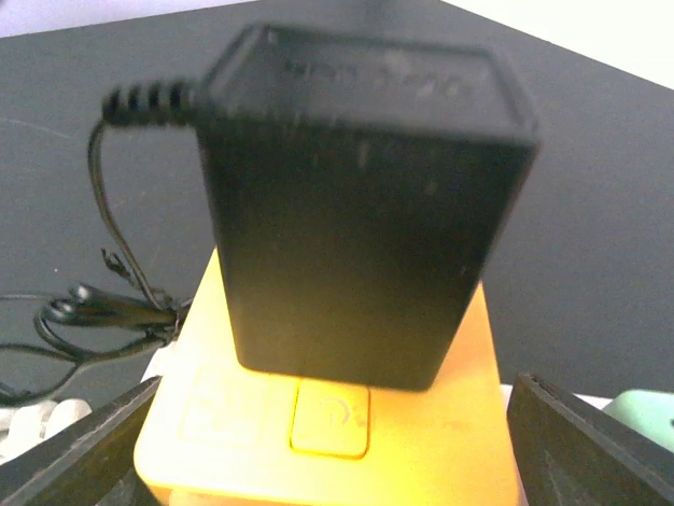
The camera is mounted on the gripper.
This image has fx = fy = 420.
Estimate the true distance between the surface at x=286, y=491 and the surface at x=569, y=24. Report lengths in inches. 22.4 in
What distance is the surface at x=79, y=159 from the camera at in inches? 10.3 in
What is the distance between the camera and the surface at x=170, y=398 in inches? 2.8 in
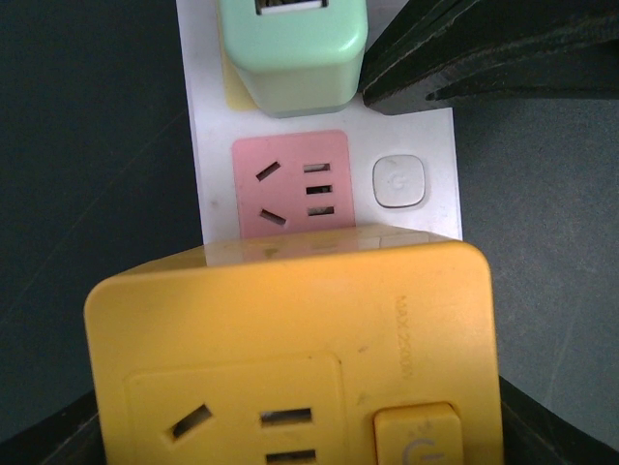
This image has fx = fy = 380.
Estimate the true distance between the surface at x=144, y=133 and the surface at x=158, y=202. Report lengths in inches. 1.0 in
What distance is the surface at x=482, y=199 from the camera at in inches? 5.5 in
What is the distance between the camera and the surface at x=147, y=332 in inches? 2.2 in
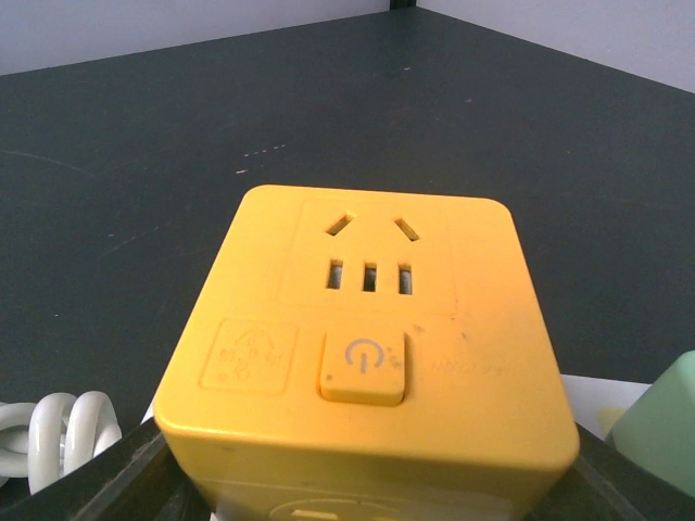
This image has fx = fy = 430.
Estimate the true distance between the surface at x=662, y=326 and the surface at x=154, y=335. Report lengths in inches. 8.4 in
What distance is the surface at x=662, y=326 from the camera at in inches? 7.1 in
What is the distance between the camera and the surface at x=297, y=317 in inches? 2.7 in
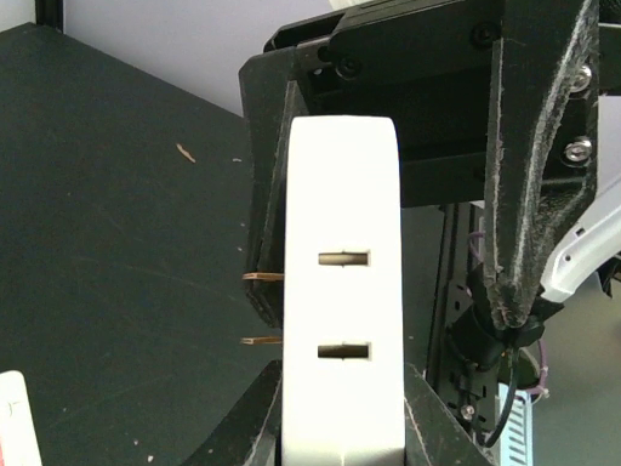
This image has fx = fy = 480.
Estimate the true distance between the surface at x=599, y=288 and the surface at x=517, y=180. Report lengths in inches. 31.4 in
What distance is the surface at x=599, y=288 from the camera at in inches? 29.9 in
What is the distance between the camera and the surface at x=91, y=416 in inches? 15.7 in
